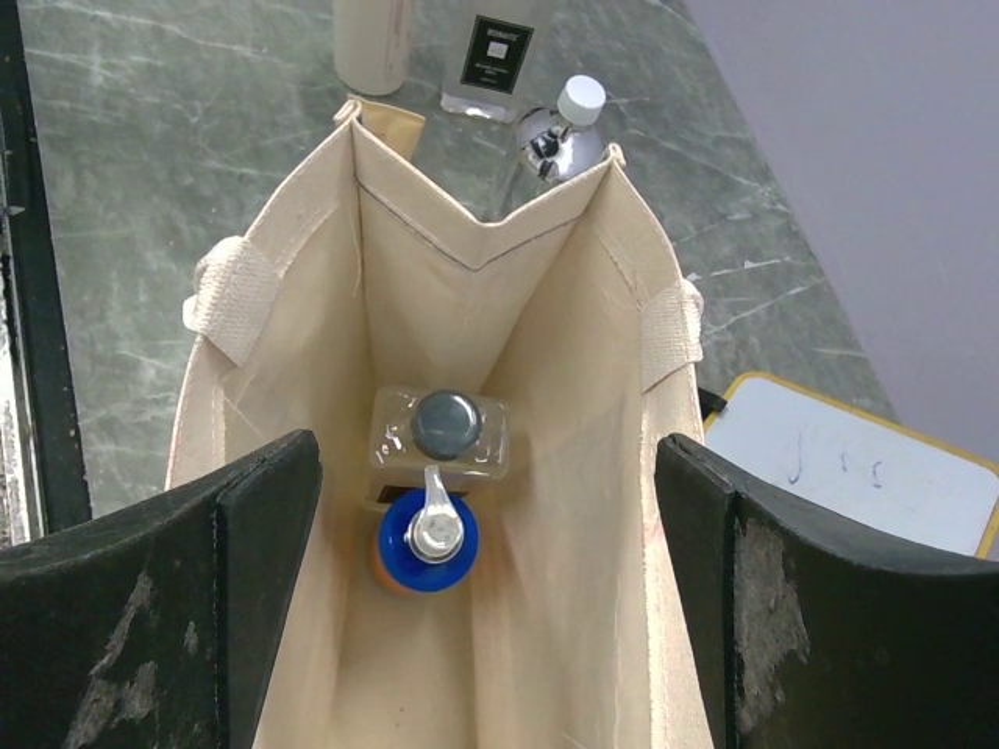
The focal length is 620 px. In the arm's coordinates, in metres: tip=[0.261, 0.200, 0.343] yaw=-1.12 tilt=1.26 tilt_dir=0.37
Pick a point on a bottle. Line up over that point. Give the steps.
Bottle: pixel (425, 550)
Going straight down, the gripper lands at: (420, 521)
Error right in the picture: about 0.004 m
Error up in the picture: about -0.013 m
Picture right, in the arm's axes = (cos(yaw), sin(yaw)) = (cos(-1.12), sin(-1.12)) = (0.436, -0.900)
Picture up, in the arm's axes = (-sin(yaw), cos(yaw)) = (0.900, 0.436)
Move = error right * picture right + error up * picture up = 0.004 * (0.436, -0.900) + (-0.013) * (0.900, 0.436) = (-0.010, -0.009) m
Goal = tip + move = (0.261, 0.200) + (-0.010, -0.009) = (0.251, 0.191) m
Length of the move = sqrt((-0.010)^2 + (-0.009)^2) = 0.013 m
Lined up to begin with (within 0.02 m)? 0.013 < 0.02, so yes
